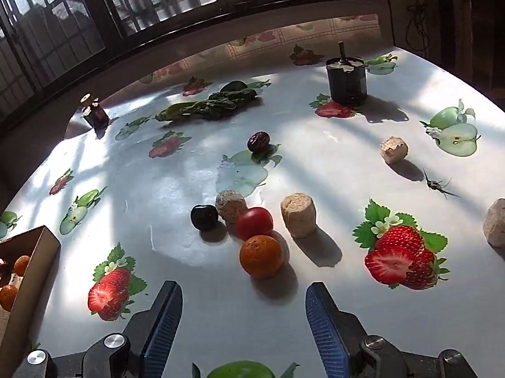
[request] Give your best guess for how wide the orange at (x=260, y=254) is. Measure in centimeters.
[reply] ~3.2 cm
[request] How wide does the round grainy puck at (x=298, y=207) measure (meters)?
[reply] ~0.026 m
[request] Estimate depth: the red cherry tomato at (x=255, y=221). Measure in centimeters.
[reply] ~22.8 cm
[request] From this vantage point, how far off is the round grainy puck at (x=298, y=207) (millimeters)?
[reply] ~215 mm
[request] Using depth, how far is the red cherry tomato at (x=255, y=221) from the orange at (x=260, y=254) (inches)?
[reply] ~1.3 in
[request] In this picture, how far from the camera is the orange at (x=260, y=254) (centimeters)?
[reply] ~20.4 cm
